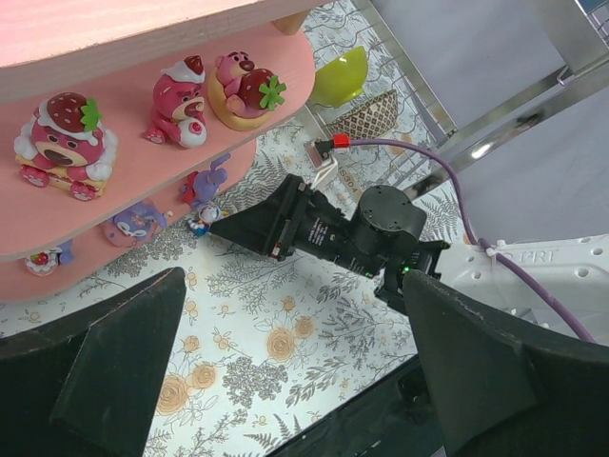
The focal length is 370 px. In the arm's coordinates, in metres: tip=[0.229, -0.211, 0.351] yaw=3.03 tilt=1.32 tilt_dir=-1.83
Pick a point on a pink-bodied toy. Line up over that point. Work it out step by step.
Pink-bodied toy: pixel (244, 92)
Where the gripper would land: (148, 348)
Offset right in the image ~ 0.004 m
Offset up in the image ~ 0.171 m
Image right, in the arm's axes = (cos(yaw), sin(yaw)) = (cos(3.03), sin(3.03)) = (-0.994, 0.111)
Image up, in the arm's axes = (-sin(yaw), cos(yaw)) = (-0.111, -0.994)
Move = offset right * image right + offset up * image up = 0.004 * (-0.994, 0.111) + 0.171 * (-0.111, -0.994) = (-0.023, -0.170) m
New position = tip + move = (0.229, -0.211) + (-0.023, -0.170) = (0.206, -0.381) m
Length of the move = sqrt((-0.023)**2 + (-0.170)**2) = 0.172 m
Already lined up (within 0.02 m)? 0.172 >= 0.02, so no
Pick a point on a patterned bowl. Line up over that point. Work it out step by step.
Patterned bowl: pixel (373, 118)
Where the gripper would land: (148, 348)
Offset right in the image ~ 0.238 m
Offset up in the image ~ 0.319 m
Image right, in the arm's axes = (cos(yaw), sin(yaw)) = (cos(3.03), sin(3.03)) = (-0.994, 0.111)
Image up, in the arm's axes = (-sin(yaw), cos(yaw)) = (-0.111, -0.994)
Move = offset right * image right + offset up * image up = 0.238 * (-0.994, 0.111) + 0.319 * (-0.111, -0.994) = (-0.272, -0.291) m
New position = tip + move = (0.229, -0.211) + (-0.272, -0.291) = (-0.043, -0.502) m
Length of the move = sqrt((-0.272)**2 + (-0.291)**2) = 0.398 m
Already lined up (within 0.02 m)? 0.398 >= 0.02, so no
